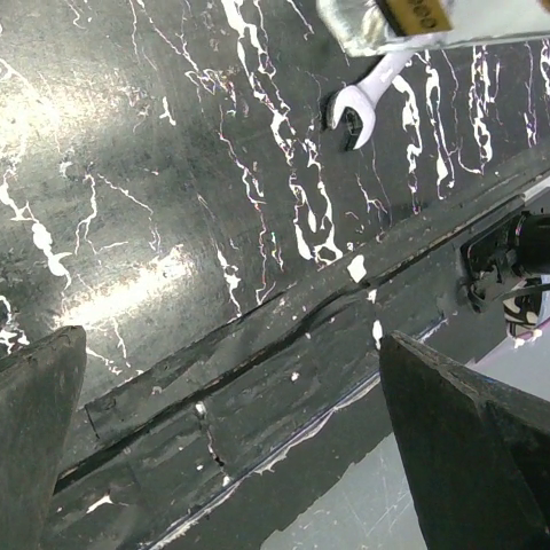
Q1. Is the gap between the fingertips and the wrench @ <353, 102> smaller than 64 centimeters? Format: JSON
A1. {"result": true}

